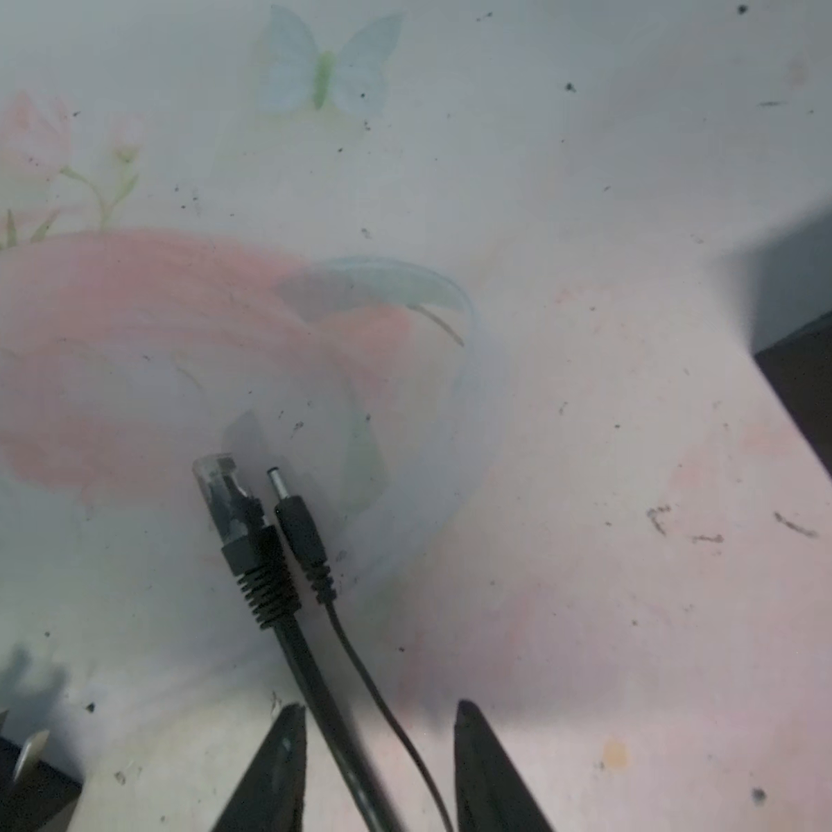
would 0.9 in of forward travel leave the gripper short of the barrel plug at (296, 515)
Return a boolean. true
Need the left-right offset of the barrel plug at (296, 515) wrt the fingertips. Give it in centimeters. left by 1.9 cm
